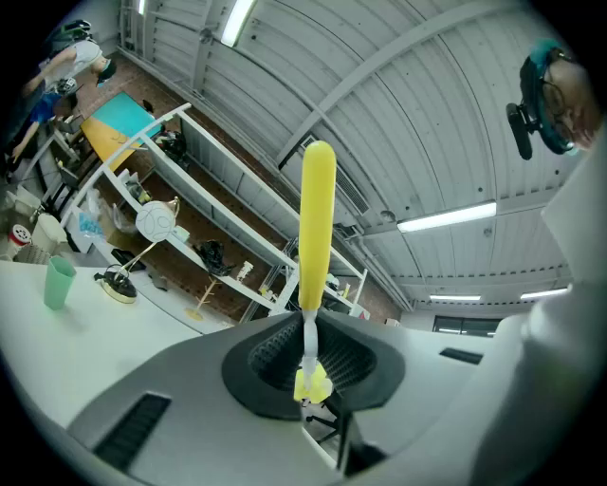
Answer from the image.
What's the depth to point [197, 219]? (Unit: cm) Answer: Roughly 144.7 centimeters.
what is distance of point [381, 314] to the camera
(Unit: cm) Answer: Roughly 330.0 centimeters.
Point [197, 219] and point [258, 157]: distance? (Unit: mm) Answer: Roughly 1252 millimeters.
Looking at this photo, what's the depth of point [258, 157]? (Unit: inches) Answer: Roughly 75.5 inches.
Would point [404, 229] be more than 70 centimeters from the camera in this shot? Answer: Yes.
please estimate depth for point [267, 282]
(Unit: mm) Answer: Roughly 1774 millimeters.
